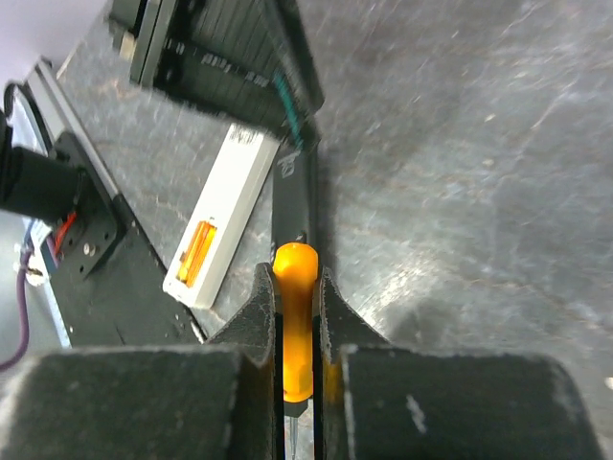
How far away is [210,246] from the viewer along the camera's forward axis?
0.253 meters

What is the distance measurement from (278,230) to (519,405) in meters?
0.205

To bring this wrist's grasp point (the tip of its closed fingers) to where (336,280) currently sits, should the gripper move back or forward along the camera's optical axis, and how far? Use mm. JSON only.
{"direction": "forward", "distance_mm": 71}

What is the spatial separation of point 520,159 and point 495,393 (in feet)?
0.614

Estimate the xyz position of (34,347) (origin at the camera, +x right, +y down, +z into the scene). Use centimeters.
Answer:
(-26.0, 11.2, 35.6)

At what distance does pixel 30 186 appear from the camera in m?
0.325

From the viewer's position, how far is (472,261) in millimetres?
187

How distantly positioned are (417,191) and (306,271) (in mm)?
112

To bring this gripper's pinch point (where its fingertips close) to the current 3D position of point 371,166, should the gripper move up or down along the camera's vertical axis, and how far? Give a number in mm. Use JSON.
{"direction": "up", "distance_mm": 58}

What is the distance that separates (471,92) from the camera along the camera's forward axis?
0.210m

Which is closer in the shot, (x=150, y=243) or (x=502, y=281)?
(x=502, y=281)

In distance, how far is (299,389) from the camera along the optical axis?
0.156 meters

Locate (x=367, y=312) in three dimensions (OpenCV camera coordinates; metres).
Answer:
(0.034, 0.045, 0.206)

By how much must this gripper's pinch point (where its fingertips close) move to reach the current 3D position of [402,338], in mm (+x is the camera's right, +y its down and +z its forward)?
(53, 38, 44)

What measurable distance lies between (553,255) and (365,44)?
0.588 ft

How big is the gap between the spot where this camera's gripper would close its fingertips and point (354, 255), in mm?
77

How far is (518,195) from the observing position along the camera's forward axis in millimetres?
184

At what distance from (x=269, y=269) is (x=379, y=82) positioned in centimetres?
16.5

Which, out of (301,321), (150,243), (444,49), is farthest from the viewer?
(150,243)

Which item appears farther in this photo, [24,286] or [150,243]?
[24,286]

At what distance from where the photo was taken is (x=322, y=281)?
134 mm

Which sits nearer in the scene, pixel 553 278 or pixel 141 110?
pixel 553 278

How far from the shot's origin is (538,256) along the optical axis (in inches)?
6.80

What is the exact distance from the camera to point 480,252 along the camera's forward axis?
186 mm

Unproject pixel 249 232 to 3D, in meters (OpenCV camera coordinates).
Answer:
(-0.039, 0.001, 0.263)

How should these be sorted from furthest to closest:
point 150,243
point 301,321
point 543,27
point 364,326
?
point 150,243, point 543,27, point 301,321, point 364,326

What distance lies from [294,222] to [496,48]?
5.97 inches
